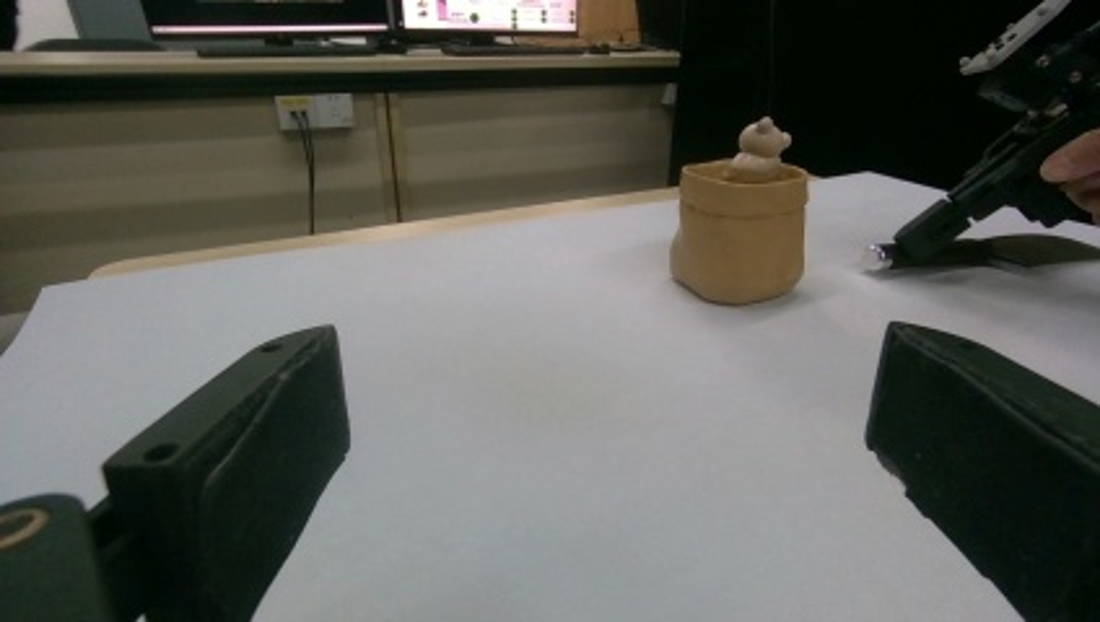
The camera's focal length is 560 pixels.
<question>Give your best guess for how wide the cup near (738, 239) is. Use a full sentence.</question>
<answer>The cup near (738, 239) is approximately 0.074 meters in width.</answer>
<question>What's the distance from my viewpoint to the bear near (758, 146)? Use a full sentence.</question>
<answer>The camera sees the bear near (758, 146) at a depth of 0.356 meters.</answer>
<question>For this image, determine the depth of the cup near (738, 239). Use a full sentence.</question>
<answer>The estimated depth of the cup near (738, 239) from the camera is 0.332 meters.</answer>
